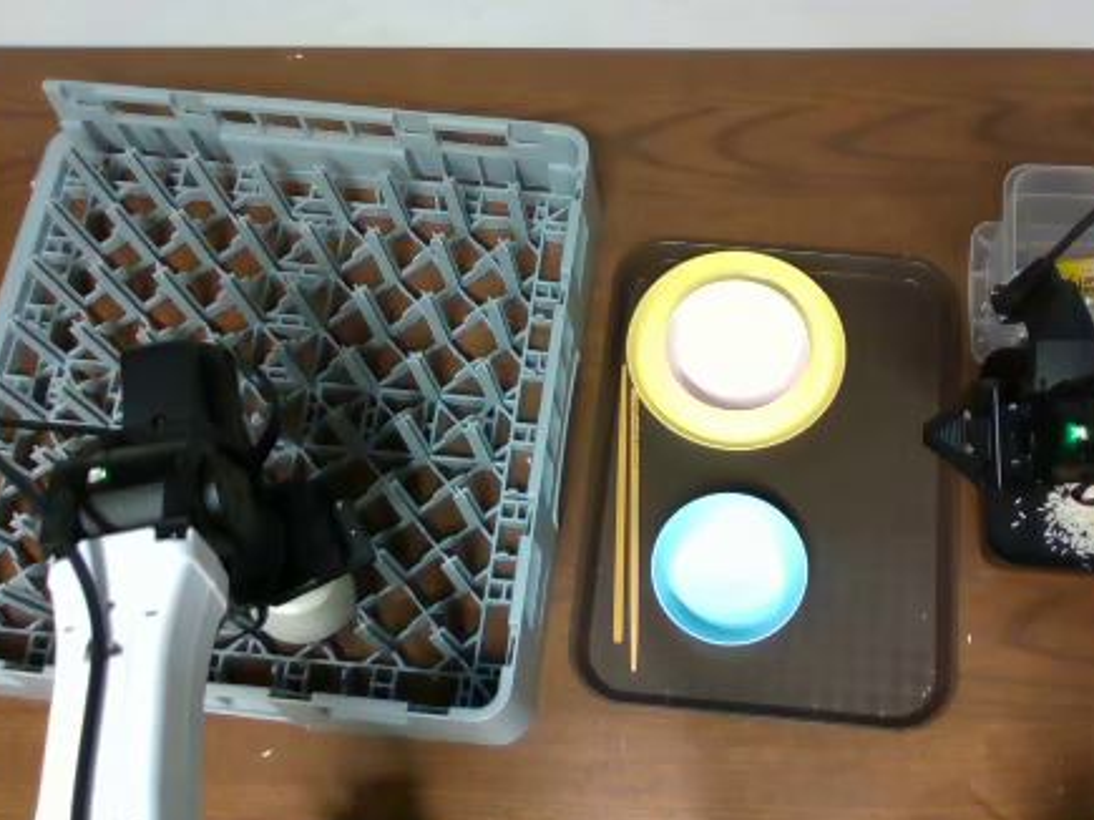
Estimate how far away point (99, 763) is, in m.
0.44
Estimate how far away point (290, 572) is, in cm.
70.0
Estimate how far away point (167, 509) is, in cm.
51.3
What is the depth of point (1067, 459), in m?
0.65
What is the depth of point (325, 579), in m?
0.71
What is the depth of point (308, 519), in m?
0.71
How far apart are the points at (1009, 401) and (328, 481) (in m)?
0.42
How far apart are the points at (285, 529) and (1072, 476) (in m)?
0.46
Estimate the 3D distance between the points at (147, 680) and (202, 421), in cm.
16.9
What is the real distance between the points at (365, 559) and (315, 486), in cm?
5.5
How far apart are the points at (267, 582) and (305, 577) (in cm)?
2.6
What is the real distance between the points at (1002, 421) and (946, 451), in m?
0.08
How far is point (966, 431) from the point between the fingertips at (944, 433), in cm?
1.5
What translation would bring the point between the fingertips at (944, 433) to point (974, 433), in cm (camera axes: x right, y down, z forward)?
1.9, 0.0, -0.6
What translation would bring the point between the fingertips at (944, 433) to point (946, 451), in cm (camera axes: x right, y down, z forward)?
-0.6, 1.2, -3.0
